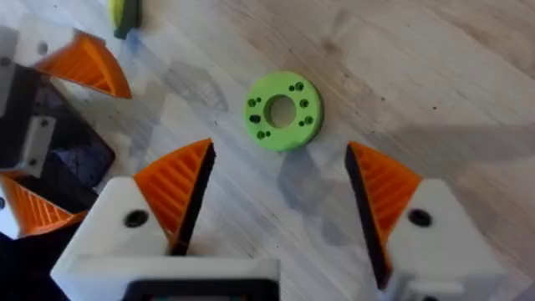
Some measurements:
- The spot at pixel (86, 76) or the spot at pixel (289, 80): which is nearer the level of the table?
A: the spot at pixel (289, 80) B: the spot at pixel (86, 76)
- A: the spot at pixel (289, 80)
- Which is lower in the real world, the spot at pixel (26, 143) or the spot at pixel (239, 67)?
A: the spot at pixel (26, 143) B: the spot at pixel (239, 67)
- B: the spot at pixel (239, 67)
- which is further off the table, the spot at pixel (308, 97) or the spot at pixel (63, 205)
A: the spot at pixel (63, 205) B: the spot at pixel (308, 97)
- A: the spot at pixel (63, 205)
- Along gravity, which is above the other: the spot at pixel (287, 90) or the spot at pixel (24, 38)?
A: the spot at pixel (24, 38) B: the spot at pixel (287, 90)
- A: the spot at pixel (24, 38)
